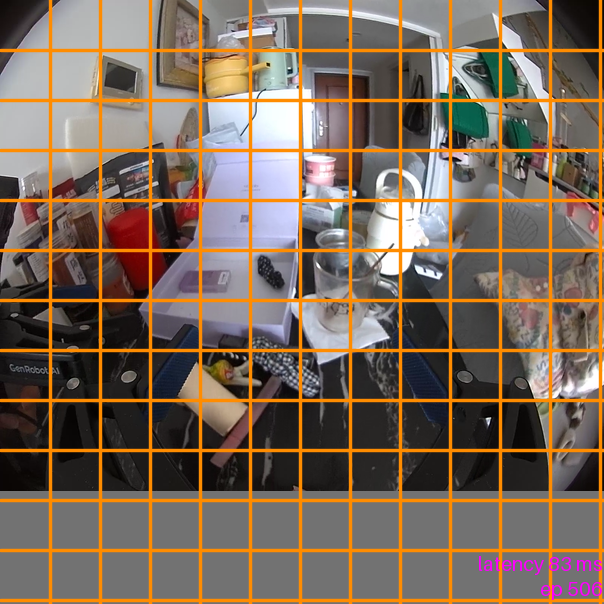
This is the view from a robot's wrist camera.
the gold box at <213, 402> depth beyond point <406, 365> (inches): 4.0
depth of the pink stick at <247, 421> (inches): 7.9
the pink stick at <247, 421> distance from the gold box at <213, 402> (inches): 1.8
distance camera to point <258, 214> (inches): 18.5
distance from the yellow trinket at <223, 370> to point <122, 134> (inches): 27.5
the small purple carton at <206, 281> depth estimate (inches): 15.7
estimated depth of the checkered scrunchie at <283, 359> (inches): 9.3
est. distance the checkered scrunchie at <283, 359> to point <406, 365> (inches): 6.8
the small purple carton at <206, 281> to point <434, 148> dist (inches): 77.2
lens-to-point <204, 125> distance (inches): 41.4
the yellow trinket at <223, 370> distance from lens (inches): 8.9
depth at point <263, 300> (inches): 15.0
